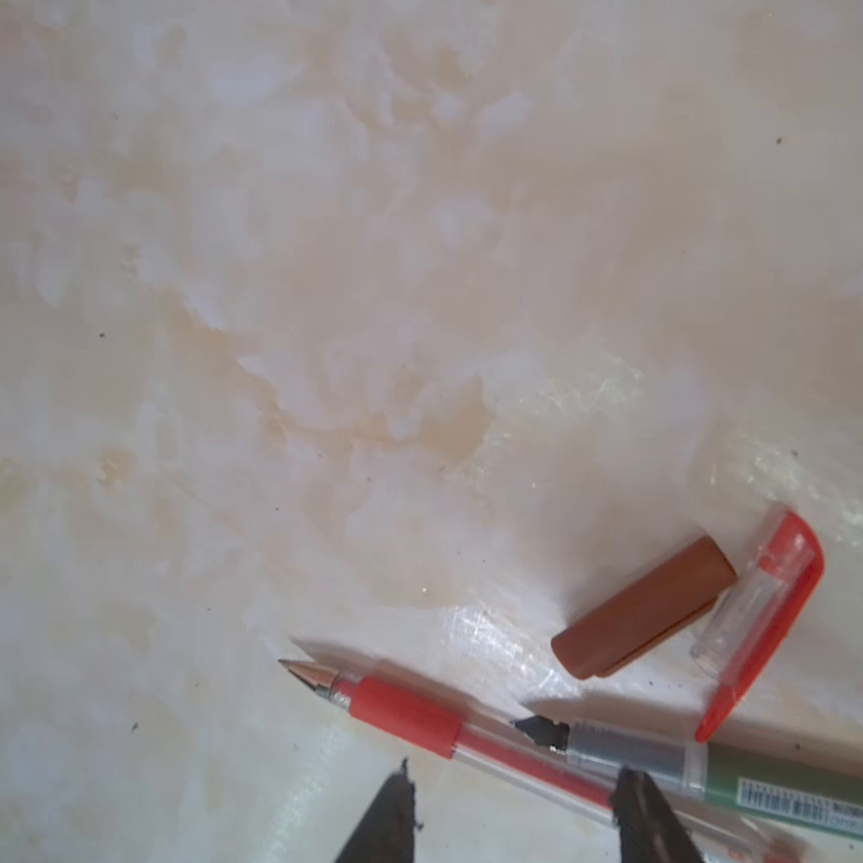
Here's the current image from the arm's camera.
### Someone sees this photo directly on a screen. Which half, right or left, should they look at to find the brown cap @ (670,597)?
right

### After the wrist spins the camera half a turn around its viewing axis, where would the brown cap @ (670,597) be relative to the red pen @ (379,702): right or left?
left

